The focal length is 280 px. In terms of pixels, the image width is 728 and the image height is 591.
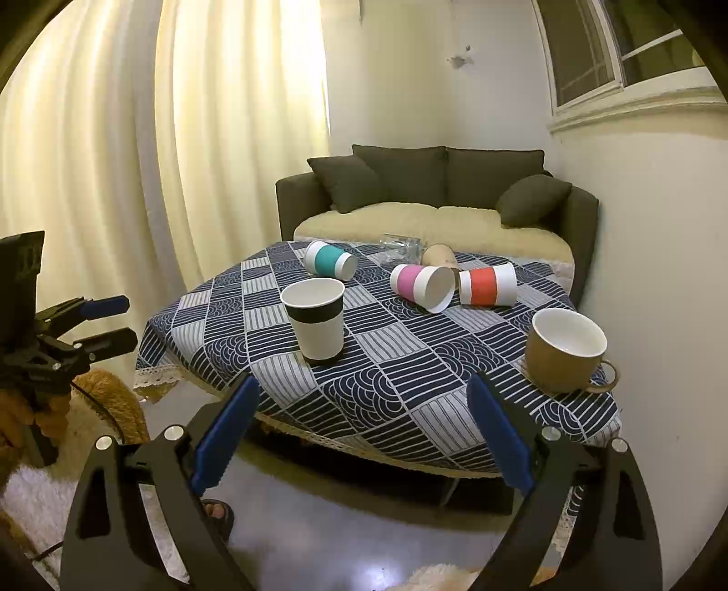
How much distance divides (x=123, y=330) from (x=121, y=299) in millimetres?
103

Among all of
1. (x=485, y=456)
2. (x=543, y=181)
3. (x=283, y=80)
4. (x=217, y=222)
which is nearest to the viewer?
(x=485, y=456)

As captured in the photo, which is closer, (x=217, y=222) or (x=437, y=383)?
(x=437, y=383)

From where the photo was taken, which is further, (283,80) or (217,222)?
(283,80)

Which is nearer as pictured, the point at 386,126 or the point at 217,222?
the point at 217,222

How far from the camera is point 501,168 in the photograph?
1143 millimetres

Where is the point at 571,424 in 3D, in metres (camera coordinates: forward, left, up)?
(0.212, -0.224, -0.131)

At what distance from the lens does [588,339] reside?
23.6 centimetres

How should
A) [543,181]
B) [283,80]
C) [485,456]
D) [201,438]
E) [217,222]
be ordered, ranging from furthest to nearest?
[283,80] > [217,222] > [543,181] > [485,456] > [201,438]

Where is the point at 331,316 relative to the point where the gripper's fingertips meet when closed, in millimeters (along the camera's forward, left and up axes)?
(175, 32, 21)

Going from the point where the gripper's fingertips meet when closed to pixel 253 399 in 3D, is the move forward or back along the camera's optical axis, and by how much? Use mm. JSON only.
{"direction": "back", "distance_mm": 24}

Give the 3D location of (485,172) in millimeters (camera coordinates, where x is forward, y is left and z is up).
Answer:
(1193, -625, 651)

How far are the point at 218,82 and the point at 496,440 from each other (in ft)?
4.701

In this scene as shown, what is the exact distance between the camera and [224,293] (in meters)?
0.540

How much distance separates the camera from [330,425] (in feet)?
1.077

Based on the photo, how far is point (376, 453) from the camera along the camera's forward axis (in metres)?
0.315

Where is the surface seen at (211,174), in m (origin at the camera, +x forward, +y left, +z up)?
(0.979, 0.637, 0.546)

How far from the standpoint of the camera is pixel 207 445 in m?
0.067

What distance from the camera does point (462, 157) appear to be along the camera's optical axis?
1244mm

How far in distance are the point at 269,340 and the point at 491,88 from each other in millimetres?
1662

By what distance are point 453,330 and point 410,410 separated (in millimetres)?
155

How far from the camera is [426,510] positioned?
0.476 meters

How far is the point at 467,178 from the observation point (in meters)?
1.257

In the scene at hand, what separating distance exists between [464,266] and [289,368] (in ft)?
1.435

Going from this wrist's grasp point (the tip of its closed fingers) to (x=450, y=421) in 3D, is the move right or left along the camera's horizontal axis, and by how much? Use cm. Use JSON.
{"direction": "right", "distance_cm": 9.2}

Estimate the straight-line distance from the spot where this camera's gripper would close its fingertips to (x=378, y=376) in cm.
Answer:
18.6

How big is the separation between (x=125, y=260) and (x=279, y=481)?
0.842 m
